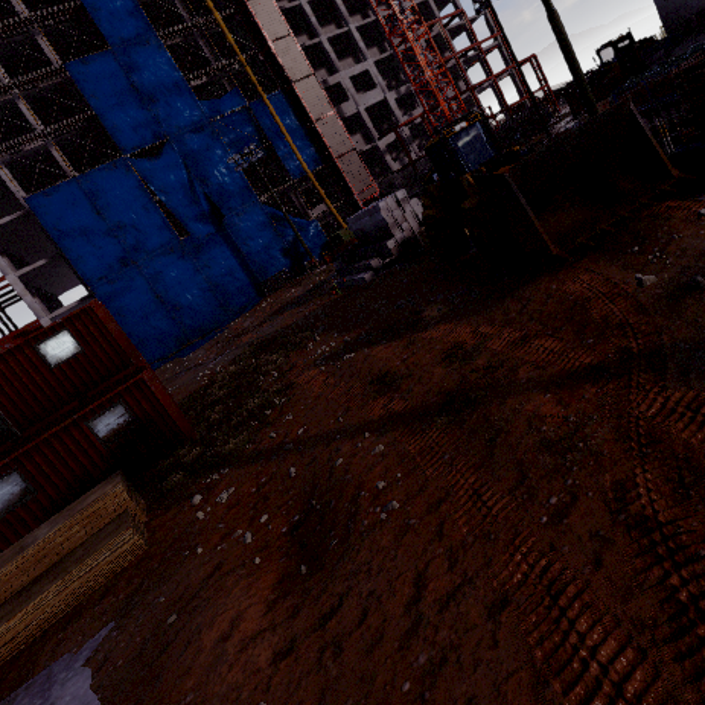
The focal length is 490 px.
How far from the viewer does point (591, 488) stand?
5.30 metres

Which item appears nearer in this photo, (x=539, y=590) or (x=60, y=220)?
(x=539, y=590)

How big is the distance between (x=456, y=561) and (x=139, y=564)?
7.01 m

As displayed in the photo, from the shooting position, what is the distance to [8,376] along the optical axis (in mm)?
15947

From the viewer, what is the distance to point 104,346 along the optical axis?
16.9 metres

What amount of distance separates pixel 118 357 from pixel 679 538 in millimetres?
16749

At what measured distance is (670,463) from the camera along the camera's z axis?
16.3 ft

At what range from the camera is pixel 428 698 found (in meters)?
4.52

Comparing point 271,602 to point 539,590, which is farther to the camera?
point 271,602

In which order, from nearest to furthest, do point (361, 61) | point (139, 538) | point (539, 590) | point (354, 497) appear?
point (539, 590) → point (354, 497) → point (139, 538) → point (361, 61)

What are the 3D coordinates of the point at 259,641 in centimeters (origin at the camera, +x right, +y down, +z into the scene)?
(-106, 337, 626)

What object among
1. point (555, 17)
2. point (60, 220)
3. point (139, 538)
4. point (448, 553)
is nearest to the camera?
point (448, 553)

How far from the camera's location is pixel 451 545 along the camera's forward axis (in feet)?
19.1

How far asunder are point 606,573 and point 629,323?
446cm

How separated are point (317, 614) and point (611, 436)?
411 cm

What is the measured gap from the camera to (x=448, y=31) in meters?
56.5

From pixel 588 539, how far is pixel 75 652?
8.13m

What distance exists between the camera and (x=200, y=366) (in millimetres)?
29716

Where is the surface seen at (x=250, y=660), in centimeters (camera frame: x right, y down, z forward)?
(-113, 347, 610)

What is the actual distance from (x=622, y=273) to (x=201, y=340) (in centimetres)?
3461

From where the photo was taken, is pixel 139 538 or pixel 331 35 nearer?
pixel 139 538

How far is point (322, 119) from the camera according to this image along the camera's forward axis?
152 feet

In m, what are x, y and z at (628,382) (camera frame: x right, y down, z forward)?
(3.73, 0.39, 6.34)
